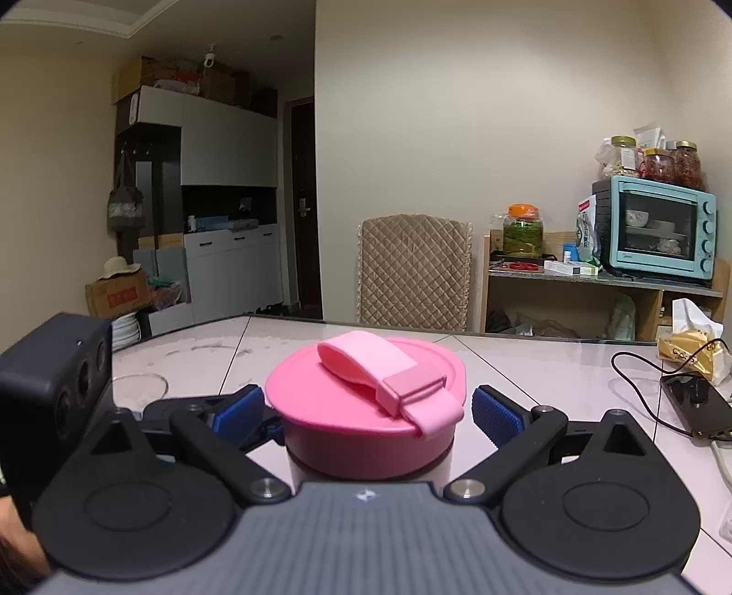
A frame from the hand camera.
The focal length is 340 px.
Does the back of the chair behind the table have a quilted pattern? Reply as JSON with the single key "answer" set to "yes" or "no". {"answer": "yes"}
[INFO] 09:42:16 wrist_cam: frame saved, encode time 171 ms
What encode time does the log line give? The log line gives an encode time of 171 ms.
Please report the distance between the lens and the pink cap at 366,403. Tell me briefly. 12.3cm.
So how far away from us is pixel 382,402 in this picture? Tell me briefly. The depth is 11.8cm.
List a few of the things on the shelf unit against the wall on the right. toaster oven, jars, small boxes
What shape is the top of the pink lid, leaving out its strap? The top of the pink lid is round.
